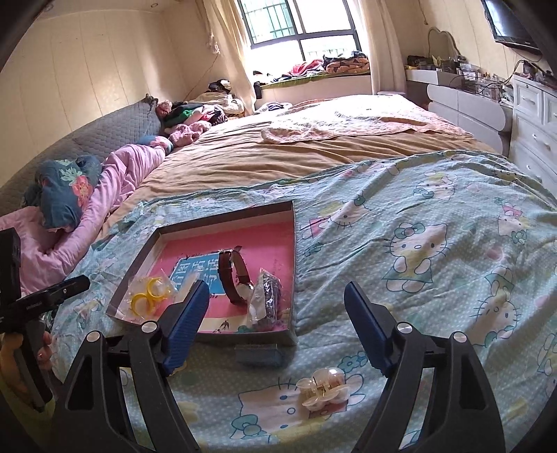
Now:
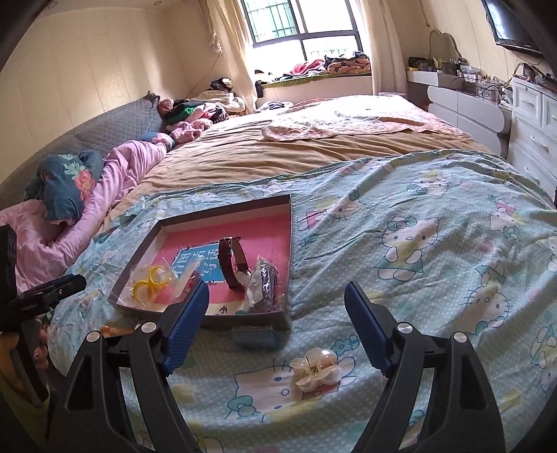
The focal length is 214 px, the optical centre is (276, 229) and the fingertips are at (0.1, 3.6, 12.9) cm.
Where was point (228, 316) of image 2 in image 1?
[230, 334]
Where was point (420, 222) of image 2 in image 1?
[428, 228]
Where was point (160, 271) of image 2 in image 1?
[158, 283]
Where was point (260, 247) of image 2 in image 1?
[262, 257]
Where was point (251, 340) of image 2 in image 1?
[255, 360]
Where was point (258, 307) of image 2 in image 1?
[261, 325]
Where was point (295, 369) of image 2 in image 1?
[301, 389]
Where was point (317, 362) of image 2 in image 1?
[324, 382]
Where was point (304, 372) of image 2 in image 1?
[311, 392]
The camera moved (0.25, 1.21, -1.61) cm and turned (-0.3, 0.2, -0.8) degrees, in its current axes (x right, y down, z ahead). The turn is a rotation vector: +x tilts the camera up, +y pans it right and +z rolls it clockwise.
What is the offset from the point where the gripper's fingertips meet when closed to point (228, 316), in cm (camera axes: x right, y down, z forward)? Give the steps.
Match in image 1: (230, 334)
Lens distortion: too large to triangulate
Depth ≈ 21.0 cm
Right of the camera ≈ -5.1 cm
Down from the camera ≈ 9.3 cm
Offset = (right, down, depth) − fingertips = (-5.1, 9.3, 21.0) − (0.1, 3.6, 12.9) = (-5.2, 5.7, 8.1) cm
Between the fingers? no
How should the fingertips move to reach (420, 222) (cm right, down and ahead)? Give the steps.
Match in image 1: (428, 228)
Lens distortion: too large to triangulate
Depth ≈ 27.1 cm
Right of the camera ≈ 21.8 cm
Down from the camera ≈ -1.1 cm
Offset = (right, down, depth) − fingertips = (21.8, -1.1, 27.1) − (0.1, 3.6, 12.9) = (21.7, -4.7, 14.2) cm
Between the fingers? no
